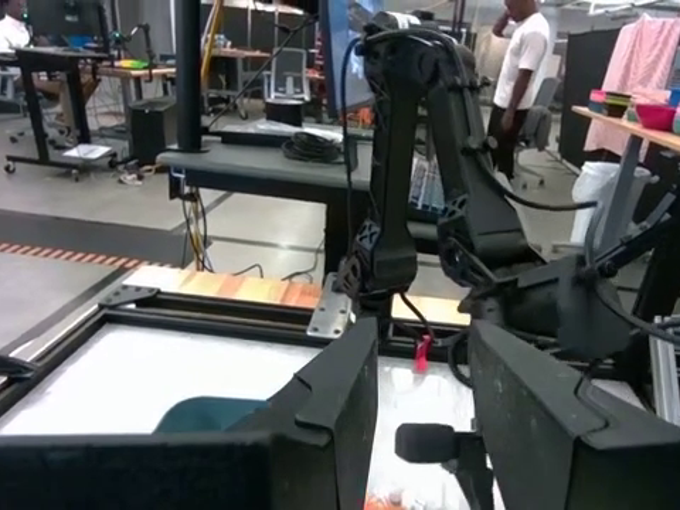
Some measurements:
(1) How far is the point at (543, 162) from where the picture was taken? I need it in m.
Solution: 5.047
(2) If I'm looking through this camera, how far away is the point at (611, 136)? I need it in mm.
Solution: 3624
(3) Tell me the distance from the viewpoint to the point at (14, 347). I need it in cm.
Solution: 194.6
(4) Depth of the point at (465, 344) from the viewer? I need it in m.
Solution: 0.600
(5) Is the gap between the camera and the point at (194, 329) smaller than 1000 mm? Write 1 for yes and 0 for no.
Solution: 1
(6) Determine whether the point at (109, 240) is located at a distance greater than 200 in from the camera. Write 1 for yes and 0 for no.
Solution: 0
